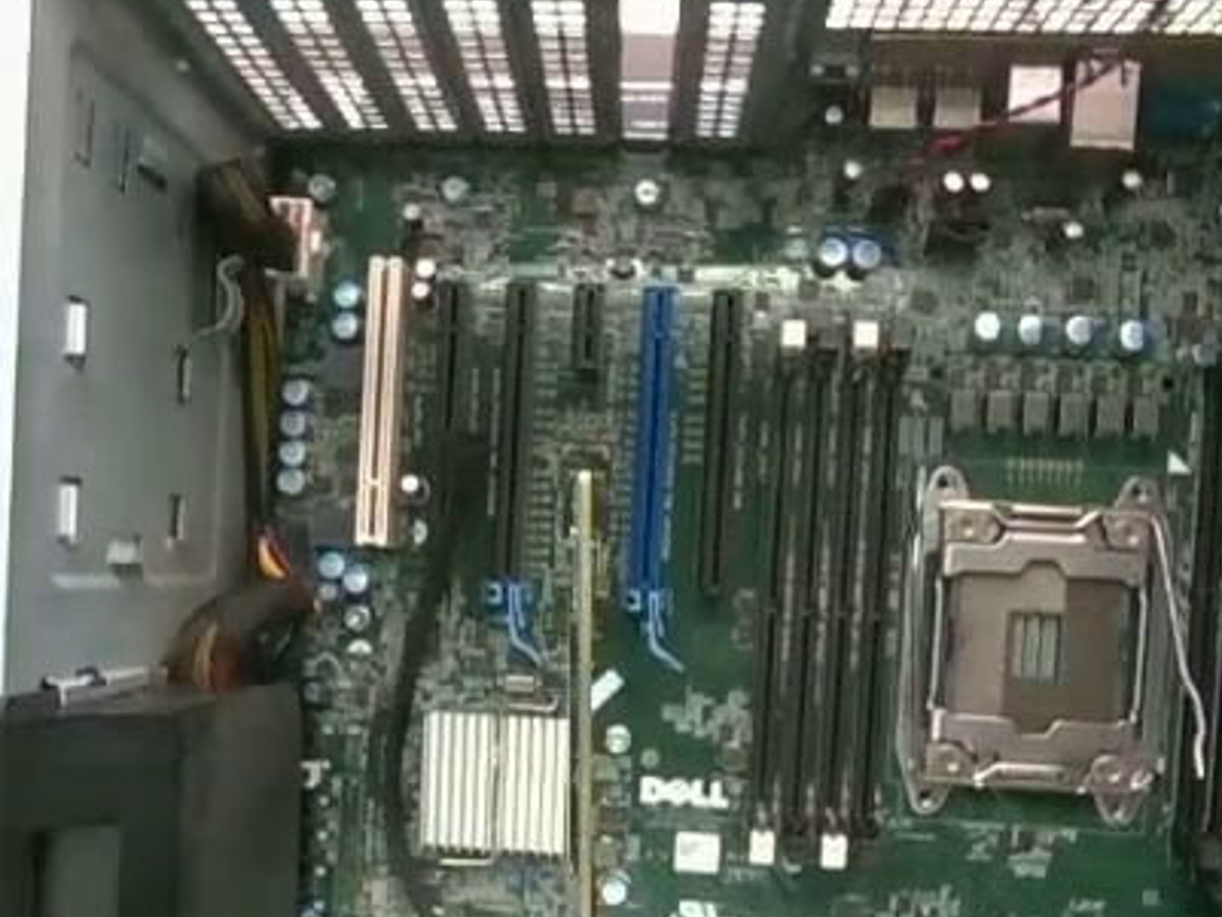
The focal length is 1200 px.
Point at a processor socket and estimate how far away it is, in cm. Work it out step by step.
Pixel: (1037, 650)
Endpoints: (1027, 791), (1044, 508)
Size in pixels = √((1044 - 1027)² + (791 - 508)²) = 284 px
Real size ≈ 8.3 cm
Distance from the camera = focal length · real size / size in pixels = 1200 · 8.3 / 284 = 35.1 cm
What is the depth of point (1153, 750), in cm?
34.9
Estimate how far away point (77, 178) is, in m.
0.253
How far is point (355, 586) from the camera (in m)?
0.366
